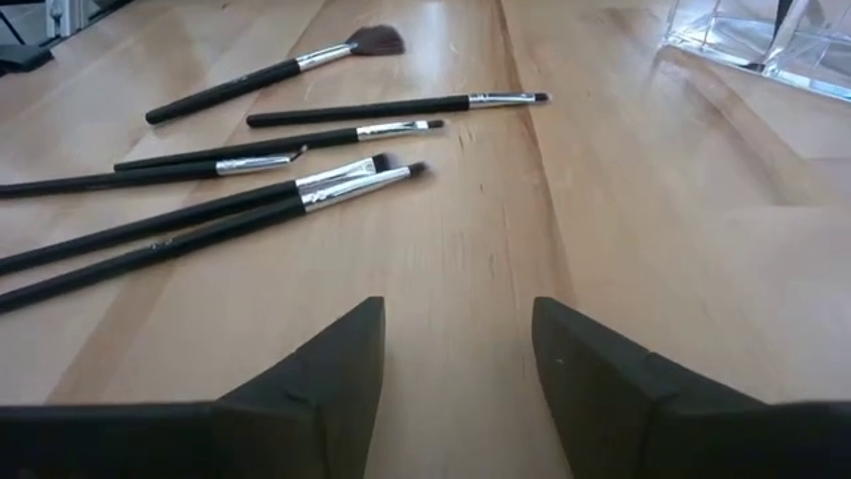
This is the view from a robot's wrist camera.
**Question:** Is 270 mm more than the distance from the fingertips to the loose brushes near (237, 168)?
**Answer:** Yes

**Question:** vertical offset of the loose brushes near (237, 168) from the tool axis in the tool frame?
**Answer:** 22 mm up

